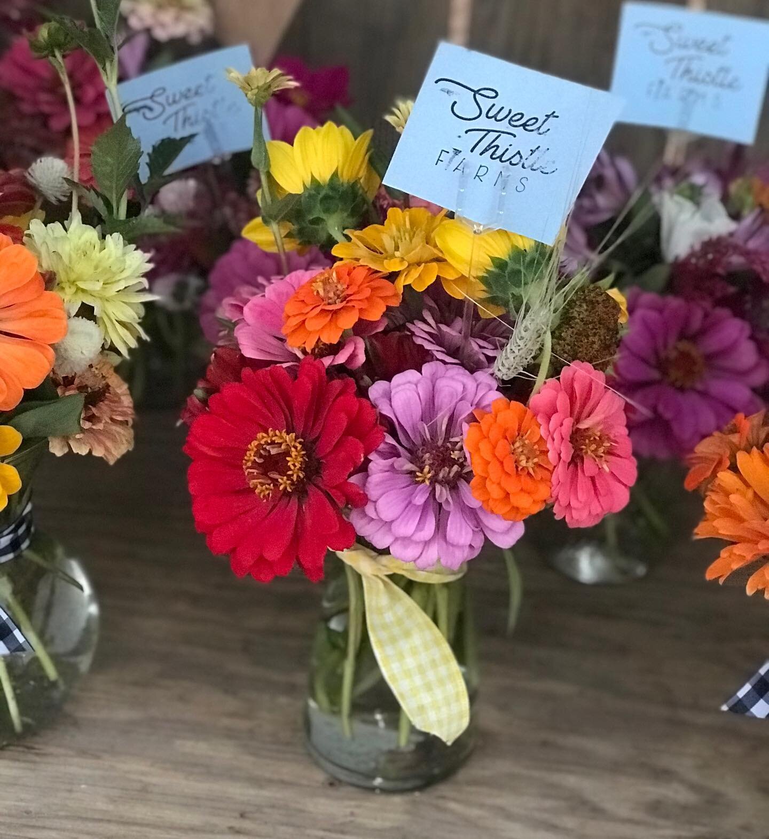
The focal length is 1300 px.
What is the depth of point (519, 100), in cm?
52.9
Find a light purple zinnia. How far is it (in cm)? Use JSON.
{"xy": [429, 471], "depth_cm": 51.0}
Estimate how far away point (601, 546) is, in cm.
75.3
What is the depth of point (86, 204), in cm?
55.8
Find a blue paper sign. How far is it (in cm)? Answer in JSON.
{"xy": [500, 142], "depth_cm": 52.7}
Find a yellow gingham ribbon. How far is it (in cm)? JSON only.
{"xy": [412, 644], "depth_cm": 57.0}
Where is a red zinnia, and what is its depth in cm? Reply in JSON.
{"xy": [280, 467], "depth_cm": 51.6}
